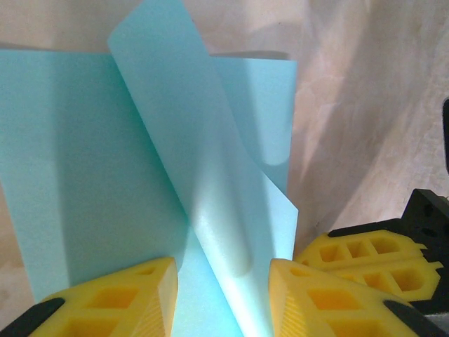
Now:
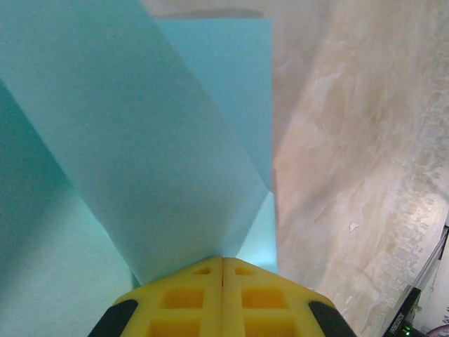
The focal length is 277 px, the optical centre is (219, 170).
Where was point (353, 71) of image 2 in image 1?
[352, 101]
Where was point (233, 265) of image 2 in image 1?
moved
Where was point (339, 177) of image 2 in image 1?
[338, 190]
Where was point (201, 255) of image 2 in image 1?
moved
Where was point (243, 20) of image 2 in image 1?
[269, 59]
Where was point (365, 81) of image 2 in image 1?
[362, 109]
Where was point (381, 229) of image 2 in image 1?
hidden
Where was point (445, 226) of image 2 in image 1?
hidden
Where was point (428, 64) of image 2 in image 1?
[419, 98]
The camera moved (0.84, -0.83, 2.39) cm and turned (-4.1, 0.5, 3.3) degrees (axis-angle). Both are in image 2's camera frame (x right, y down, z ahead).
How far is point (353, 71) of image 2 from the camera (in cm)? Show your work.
Match in image 1: (352, 101)
Lens distortion: small
Without the rotation = (352, 101) rotated by (4.1, -0.5, -3.3) degrees = (347, 72)
Parallax in x = 347 - 353 = -6 px, too small to triangulate
Depth by eye ≈ 12.5 cm
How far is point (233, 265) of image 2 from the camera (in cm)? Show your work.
Match in image 1: it moved, so can't triangulate
Depth by eye ≈ 8.4 cm
